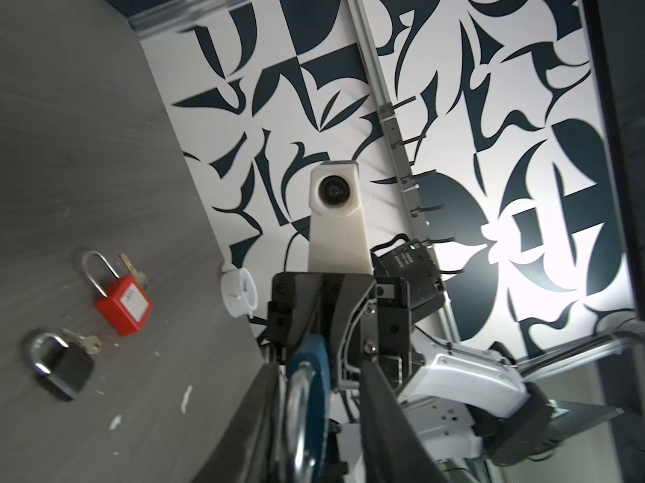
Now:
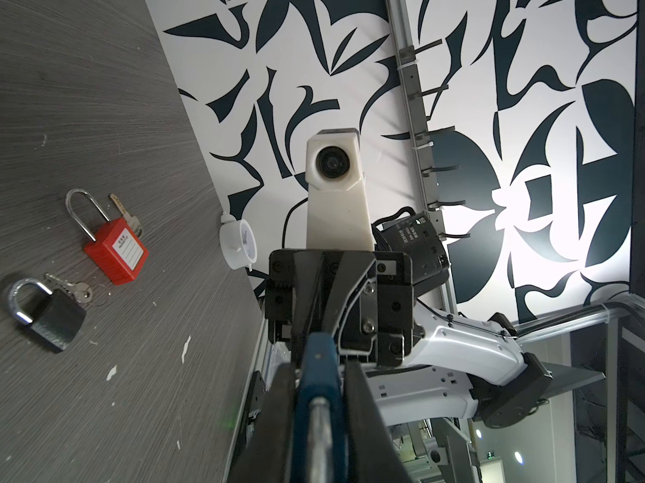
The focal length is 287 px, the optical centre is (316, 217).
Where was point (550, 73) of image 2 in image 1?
[520, 117]
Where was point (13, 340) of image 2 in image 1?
[32, 390]
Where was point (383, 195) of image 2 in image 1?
[377, 234]
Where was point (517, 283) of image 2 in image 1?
[519, 317]
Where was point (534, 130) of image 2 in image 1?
[512, 167]
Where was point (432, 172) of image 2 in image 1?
[420, 212]
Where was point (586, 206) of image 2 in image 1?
[576, 236]
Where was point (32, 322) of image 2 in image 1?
[49, 372]
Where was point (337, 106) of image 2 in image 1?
[327, 158]
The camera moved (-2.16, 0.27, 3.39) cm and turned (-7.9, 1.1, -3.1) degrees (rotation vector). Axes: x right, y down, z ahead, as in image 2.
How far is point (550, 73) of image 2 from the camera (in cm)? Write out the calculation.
Match in image 1: (520, 117)
Lens distortion: small, but non-square pixels can throw off triangulation
Depth ≈ 60.8 cm
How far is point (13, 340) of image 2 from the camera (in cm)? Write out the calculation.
Match in image 1: (32, 390)
Lens distortion: small, but non-square pixels can throw off triangulation
Depth ≈ 18.1 cm
